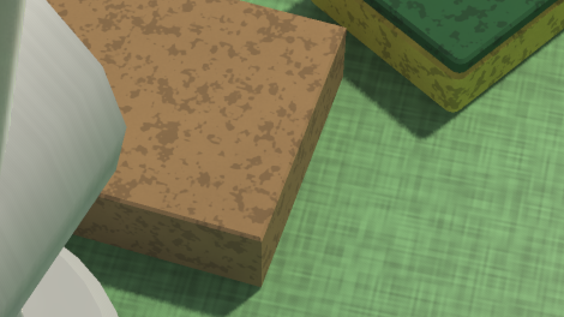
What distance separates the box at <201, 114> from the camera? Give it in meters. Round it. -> approx. 0.45 m
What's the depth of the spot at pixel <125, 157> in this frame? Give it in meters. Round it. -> approx. 0.44 m
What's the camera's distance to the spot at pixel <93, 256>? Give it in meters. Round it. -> approx. 0.45 m
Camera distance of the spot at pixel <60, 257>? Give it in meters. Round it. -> approx. 0.41 m
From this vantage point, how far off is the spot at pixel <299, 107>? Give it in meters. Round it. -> approx. 0.45 m
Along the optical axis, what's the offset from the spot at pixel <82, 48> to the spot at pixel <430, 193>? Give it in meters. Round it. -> approx. 0.14 m
